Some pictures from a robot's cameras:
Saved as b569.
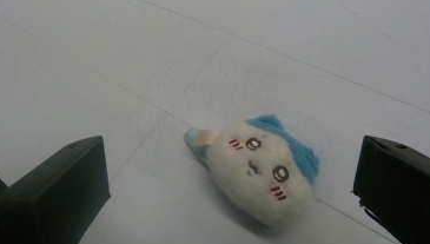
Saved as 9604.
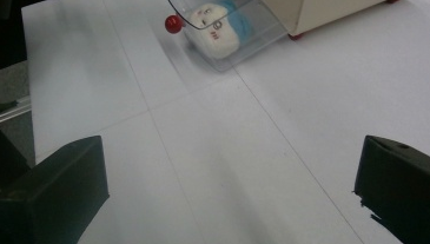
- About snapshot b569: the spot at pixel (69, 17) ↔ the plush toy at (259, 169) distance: 0.254 meters
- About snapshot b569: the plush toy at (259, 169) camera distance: 0.134 meters
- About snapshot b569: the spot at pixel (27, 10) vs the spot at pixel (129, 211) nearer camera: the spot at pixel (129, 211)
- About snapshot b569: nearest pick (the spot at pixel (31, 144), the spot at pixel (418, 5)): the spot at pixel (31, 144)
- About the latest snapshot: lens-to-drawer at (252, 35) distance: 0.234 meters
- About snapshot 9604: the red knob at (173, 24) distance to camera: 0.249 meters
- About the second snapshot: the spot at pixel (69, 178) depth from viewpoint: 0.067 meters
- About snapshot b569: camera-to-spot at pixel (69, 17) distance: 0.262 meters
